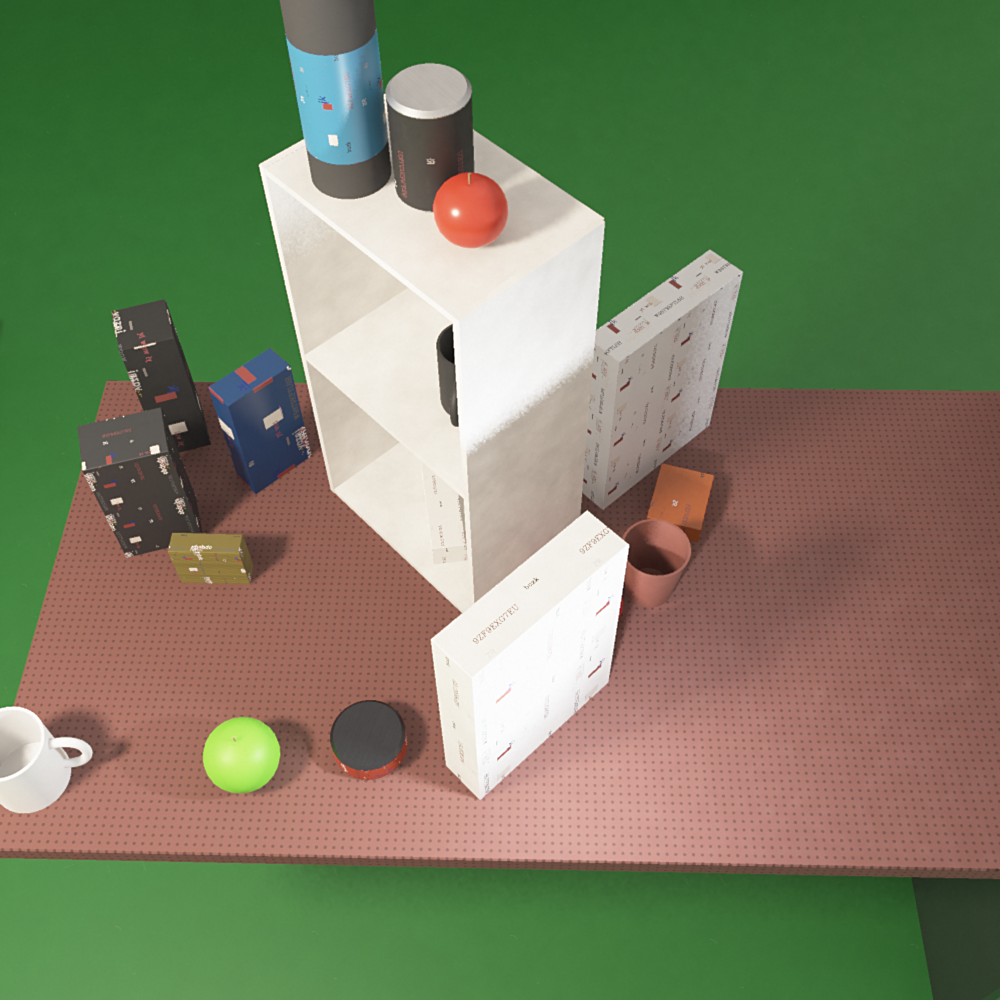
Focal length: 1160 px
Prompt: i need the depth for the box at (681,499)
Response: around 1.5 m

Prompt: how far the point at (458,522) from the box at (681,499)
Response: around 0.3 m

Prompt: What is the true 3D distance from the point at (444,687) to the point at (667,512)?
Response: around 0.5 m

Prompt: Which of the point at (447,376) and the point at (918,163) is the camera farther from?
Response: the point at (918,163)

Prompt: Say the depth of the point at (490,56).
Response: around 3.4 m

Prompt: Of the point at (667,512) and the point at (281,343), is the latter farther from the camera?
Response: yes

